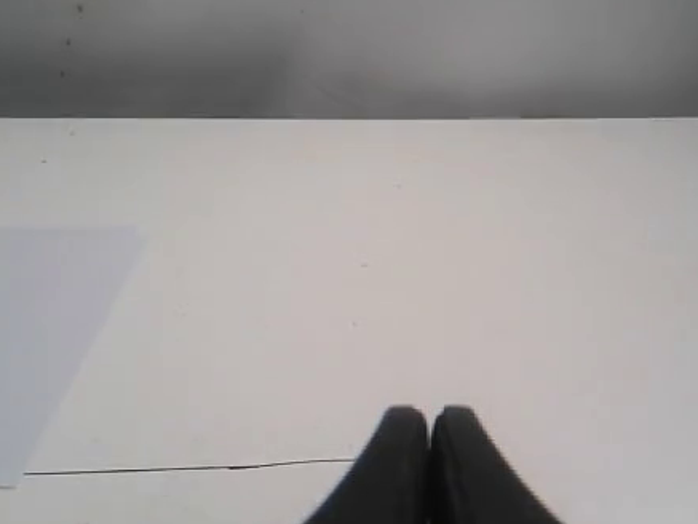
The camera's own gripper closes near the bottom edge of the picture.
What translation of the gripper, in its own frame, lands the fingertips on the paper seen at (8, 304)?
22.6 cm to the left, 9.4 cm down, 31.4 cm forward.
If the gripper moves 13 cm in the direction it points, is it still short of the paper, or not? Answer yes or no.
Yes.
